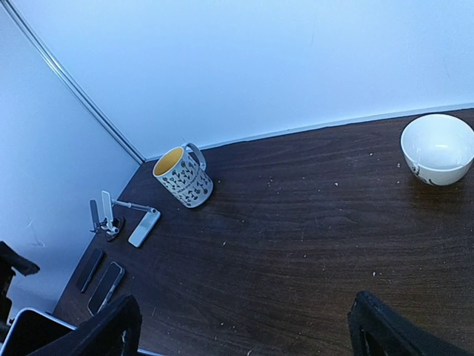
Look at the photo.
Query: For alignment with the bowl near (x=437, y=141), what lateral step should the arm take?
(A) right by 0.305 metres
(B) left by 0.305 metres
Result: A
Query: If the gripper moves 0.5 metres in the direction it points, is it still short of the bowl, or not?
(A) No
(B) Yes
Result: A
